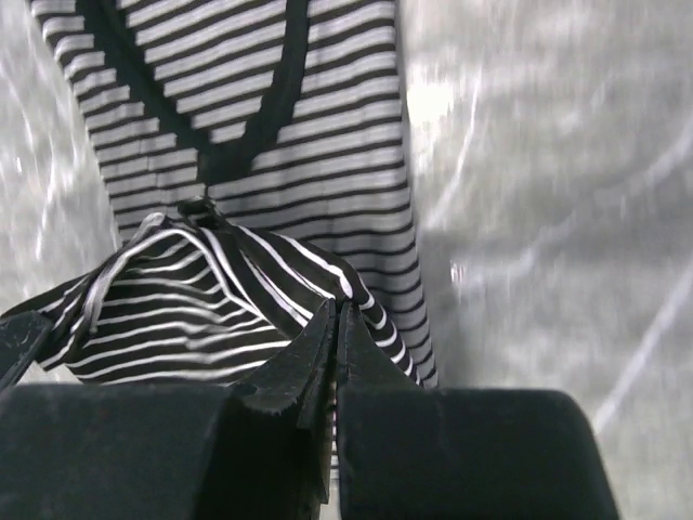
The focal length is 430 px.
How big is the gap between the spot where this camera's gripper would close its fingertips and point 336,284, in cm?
1.6

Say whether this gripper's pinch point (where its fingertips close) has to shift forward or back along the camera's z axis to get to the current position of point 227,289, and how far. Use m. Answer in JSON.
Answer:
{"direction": "forward", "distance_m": 0.048}

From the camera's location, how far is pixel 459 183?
187mm

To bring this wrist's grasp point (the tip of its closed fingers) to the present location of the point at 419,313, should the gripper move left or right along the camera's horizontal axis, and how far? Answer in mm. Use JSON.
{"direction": "right", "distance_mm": 37}

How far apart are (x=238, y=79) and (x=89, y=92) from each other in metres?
0.103

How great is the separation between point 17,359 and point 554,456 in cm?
23.1

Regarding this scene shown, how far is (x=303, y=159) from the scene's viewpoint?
209 mm

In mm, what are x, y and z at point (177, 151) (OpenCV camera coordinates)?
(-98, -59, 234)

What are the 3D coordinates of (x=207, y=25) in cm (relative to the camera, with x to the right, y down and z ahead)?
(-7.2, -11.3, 20.5)

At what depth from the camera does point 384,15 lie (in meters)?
0.176

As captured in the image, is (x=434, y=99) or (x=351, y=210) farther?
(x=351, y=210)

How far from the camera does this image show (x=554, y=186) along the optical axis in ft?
0.572

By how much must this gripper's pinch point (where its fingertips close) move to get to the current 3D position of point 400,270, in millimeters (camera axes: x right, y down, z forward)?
(27, -13, 53)

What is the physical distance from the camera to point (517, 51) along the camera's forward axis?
6.45 inches

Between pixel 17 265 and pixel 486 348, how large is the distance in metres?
0.343

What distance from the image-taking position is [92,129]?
0.826 feet

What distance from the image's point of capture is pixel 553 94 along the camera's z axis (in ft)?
0.538

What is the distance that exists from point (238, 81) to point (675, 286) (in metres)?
0.214

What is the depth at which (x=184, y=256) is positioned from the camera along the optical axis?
0.202 meters

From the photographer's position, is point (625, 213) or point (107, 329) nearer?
point (625, 213)

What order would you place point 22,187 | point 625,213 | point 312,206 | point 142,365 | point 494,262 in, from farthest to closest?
point 22,187
point 142,365
point 312,206
point 494,262
point 625,213

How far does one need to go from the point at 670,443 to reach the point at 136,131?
0.313 m

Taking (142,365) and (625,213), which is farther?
(142,365)

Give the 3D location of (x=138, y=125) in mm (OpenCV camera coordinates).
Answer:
(-123, -75, 238)

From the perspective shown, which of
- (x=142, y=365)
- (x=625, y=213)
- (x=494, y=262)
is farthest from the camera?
(x=142, y=365)

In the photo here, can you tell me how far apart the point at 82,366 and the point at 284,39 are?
20.0 cm

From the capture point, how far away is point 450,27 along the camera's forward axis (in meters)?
0.169
